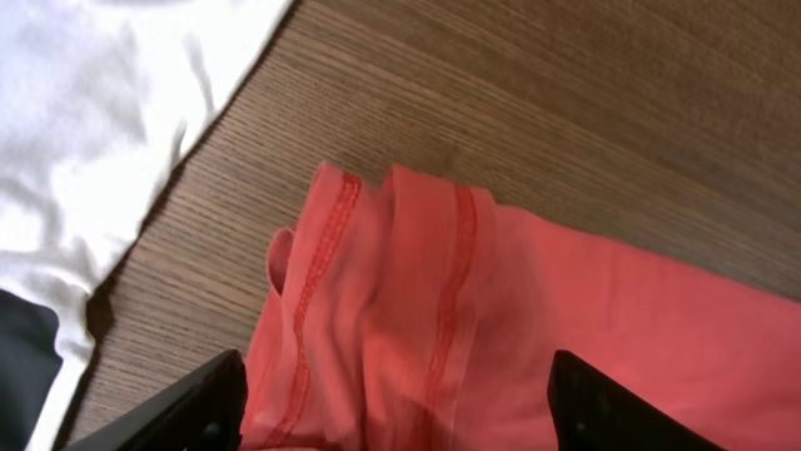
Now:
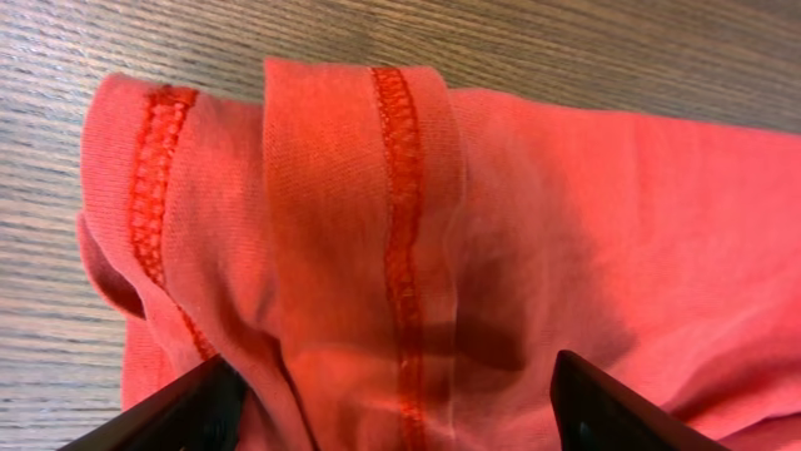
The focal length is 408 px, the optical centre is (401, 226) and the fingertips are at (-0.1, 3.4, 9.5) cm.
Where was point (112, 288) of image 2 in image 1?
[274, 274]
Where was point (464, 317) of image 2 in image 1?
[477, 345]
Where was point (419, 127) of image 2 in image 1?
[477, 224]
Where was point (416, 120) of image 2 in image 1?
[476, 220]
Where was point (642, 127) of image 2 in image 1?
[617, 250]
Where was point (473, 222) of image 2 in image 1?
[494, 285]
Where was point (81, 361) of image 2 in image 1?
[233, 316]
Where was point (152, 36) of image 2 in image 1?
[330, 137]
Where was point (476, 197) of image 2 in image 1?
[498, 272]
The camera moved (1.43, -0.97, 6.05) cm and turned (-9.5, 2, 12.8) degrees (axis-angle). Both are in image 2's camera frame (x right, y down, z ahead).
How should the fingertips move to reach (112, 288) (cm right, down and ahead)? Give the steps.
Same point in image 1: (274, 274)
Lens distortion: small
Corrected for the turn = (274, 274) rotated by (9.5, -2, -12.8) degrees = (266, 235)
Disparity in x = 266 - 112 = 154 px
Pixels from centre = 266 - 401 = -135 px
Depth = (focal length * move right - pixels from centre * move ahead) / disparity = (408 * 1.43 - (-135) * 6.05) / 154 = (583.44 - (-816.75)) / 154 = 1400.19 / 154 = 9.1 cm
Right of the camera = (x - centre x) * depth / focal length = (112 - 401) * 9.1 / 408 = -6.4 cm
Down from the camera = (y - centre y) * depth / focal length = (288 - 226) * 9.1 / 408 = 1.4 cm
Offset = (right, down, depth) - fingertips = (-6.4, 1.4, 9.1) - (-0.1, 3.4, 9.5) = (-6.3, -2.0, -0.4) cm
Between the fingers? no
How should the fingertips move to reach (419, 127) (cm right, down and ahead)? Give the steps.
Same point in image 1: (477, 224)
Lens distortion: small
Corrected for the turn = (477, 224) rotated by (9.5, -2, -12.8) degrees = (454, 141)
Disparity in x = 454 - 419 = 35 px
Pixels from centre = 454 - 401 = 53 px
Depth = (focal length * move right - pixels from centre * move ahead) / disparity = (408 * 1.43 - 53 * 6.05) / 35 = (583.44 - 320.65) / 35 = 262.79 / 35 = 7.5 cm
Right of the camera = (x - centre x) * depth / focal length = (419 - 401) * 7.5 / 408 = 0.3 cm
Down from the camera = (y - centre y) * depth / focal length = (127 - 226) * 7.5 / 408 = -1.8 cm
Offset = (right, down, depth) - fingertips = (0.3, -1.8, 7.5) - (-0.1, 3.4, 9.5) = (0.4, -5.2, -2.0) cm
Between the fingers? no
